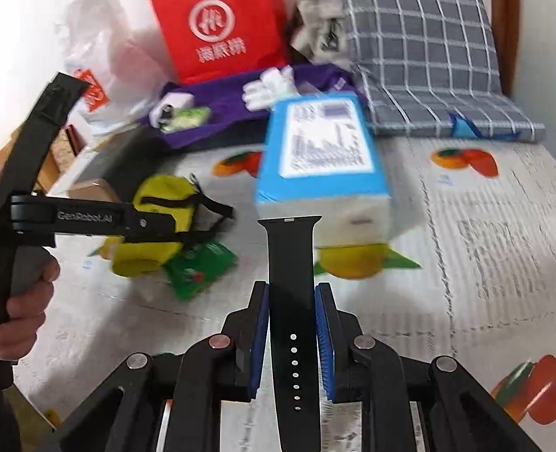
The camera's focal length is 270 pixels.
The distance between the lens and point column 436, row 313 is 15.2 centimeters.
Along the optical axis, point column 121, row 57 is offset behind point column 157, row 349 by 21.2 centimeters.
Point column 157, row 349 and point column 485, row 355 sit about 23.4 centimeters from each other.
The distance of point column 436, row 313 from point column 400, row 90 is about 33.4 centimeters.
